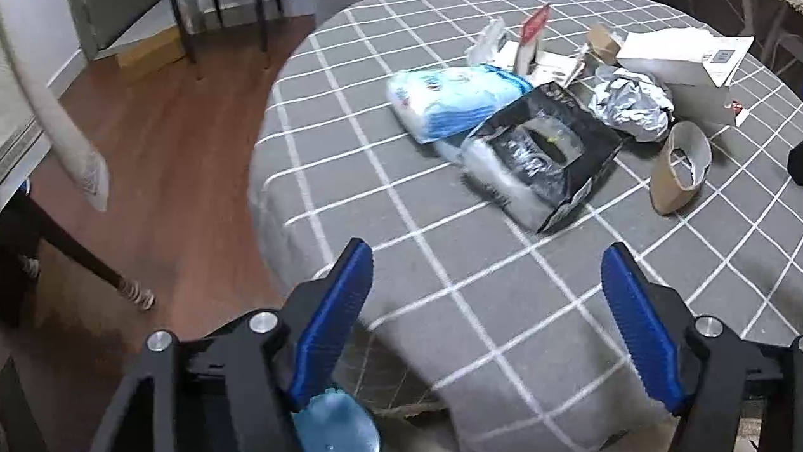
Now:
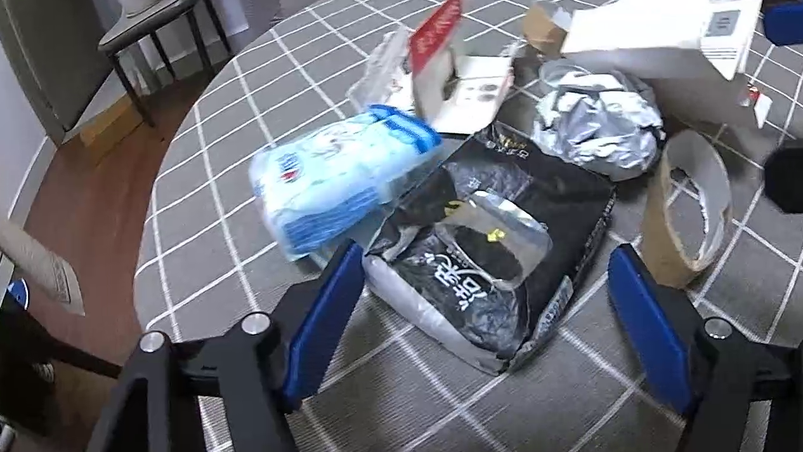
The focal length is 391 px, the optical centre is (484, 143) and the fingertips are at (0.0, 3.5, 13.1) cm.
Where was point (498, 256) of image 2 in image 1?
[553, 149]
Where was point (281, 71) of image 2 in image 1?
[393, 28]
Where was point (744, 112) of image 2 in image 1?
[727, 113]
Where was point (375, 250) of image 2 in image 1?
[478, 134]
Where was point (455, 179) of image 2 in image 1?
[530, 106]
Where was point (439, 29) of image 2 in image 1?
[535, 25]
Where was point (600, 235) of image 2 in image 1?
[612, 162]
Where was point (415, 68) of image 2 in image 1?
[521, 43]
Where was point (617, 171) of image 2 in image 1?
[641, 132]
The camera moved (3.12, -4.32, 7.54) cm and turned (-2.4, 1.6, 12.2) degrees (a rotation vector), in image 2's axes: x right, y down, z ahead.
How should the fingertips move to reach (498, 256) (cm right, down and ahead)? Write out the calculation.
Match in image 1: (553, 149)
Lens distortion: small
Corrected for the turn = (553, 149) rotated by (2.4, -1.6, -12.2) degrees = (540, 119)
Shift in y = 119 − 256 = -137 px
Pixels from centre = 119 − 143 = -24 px
Depth = (focal length × move down − pixels from centre × move ahead) / shift = (391 × (-4.32) − (-24) × 7.54) / (-137) = (-1689.12 − (-180.96)) / (-137) = -1508.16 / (-137) = 11.0 cm
Right of the camera = (x − centre x) × depth / focal length = (498 − 484) × 11.0 / 391 = 0.4 cm
Down from the camera = (y − centre y) × depth / focal length = (256 − 143) × 11.0 / 391 = 3.2 cm
From the fingertips = (right, down, depth) − fingertips = (0.4, 3.2, 11.0) − (0.0, 3.5, 13.1) = (0.4, -0.3, -2.1) cm
Between the fingers? yes
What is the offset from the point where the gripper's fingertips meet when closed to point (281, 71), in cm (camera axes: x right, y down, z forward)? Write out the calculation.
Match in image 1: (393, 28)
Lens distortion: too large to triangulate
Depth ≈ 24.1 cm
Right of the camera ≈ -14.0 cm
Down from the camera ≈ -5.0 cm
From the fingertips = (right, down, depth) − fingertips = (-14.0, -5.0, 24.1) − (0.0, 3.5, 13.1) = (-14.0, -8.5, 11.0) cm
Between the fingers? no
